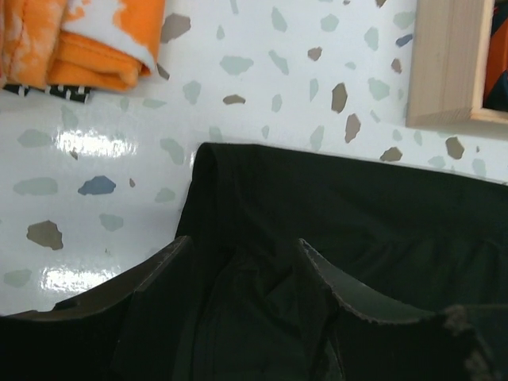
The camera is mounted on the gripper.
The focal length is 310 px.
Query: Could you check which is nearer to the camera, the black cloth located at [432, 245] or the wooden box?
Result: The wooden box.
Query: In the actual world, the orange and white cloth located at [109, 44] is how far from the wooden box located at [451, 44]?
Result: About 8.1 inches.
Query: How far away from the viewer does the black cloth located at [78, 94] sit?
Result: About 6.4 inches.
